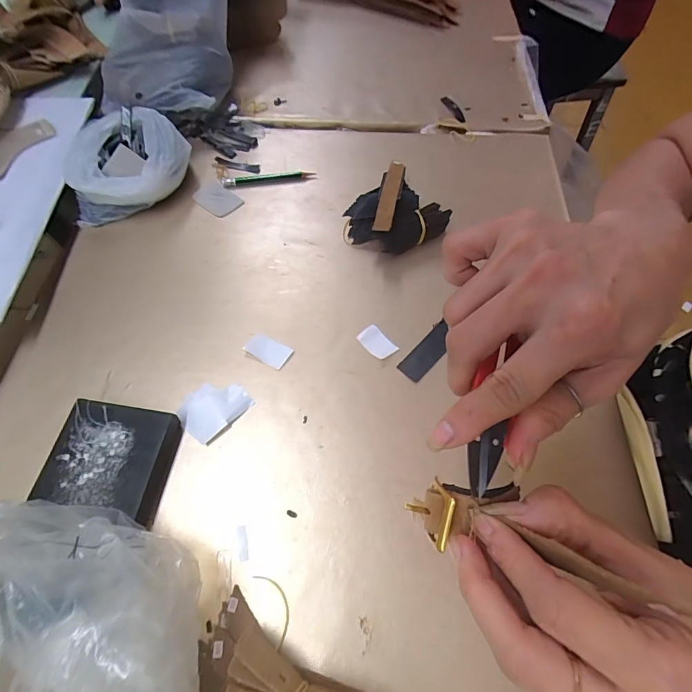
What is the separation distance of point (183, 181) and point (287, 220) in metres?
0.131

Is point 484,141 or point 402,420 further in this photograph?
point 484,141

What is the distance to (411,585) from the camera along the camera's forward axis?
26.9 cm

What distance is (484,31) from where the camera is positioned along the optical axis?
25.07 inches

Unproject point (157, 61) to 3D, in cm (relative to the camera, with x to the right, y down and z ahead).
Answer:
(-20.8, -31.3, 43.3)

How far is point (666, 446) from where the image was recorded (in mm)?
302

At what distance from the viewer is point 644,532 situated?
302 millimetres

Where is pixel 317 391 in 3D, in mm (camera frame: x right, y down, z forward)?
(-24, 38, 334)

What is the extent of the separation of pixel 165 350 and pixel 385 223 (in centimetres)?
23.2

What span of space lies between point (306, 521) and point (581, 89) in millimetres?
1062

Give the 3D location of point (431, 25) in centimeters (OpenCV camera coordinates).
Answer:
(13.1, -49.4, 60.5)

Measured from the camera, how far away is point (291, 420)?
0.322 m

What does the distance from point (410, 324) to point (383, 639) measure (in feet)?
0.780

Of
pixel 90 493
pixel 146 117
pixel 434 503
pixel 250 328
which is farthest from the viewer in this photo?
pixel 146 117

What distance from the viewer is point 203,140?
0.472 metres

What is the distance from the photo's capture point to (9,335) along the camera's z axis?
1.130 ft

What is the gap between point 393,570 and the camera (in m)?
0.274

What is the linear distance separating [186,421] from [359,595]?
7.27 inches

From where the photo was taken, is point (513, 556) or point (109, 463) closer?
point (513, 556)

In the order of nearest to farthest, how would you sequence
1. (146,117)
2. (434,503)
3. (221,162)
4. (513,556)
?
(513,556), (434,503), (146,117), (221,162)

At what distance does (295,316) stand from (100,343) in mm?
175

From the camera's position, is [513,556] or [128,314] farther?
[128,314]

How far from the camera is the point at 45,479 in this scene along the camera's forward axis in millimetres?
280
